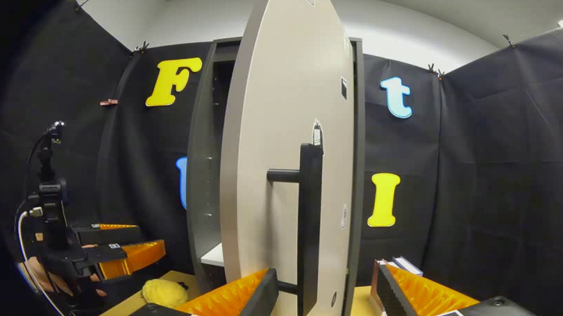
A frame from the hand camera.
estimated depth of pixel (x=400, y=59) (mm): 1088
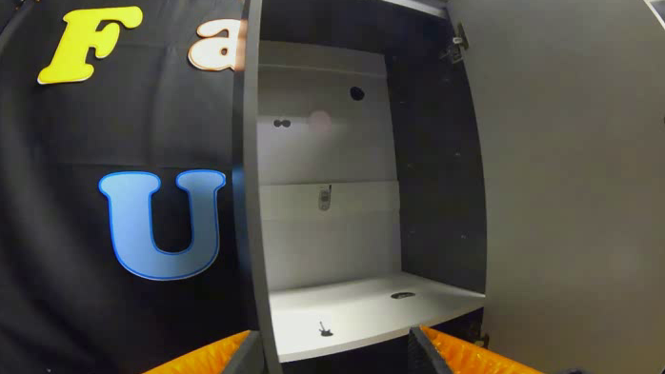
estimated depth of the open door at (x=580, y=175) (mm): 281
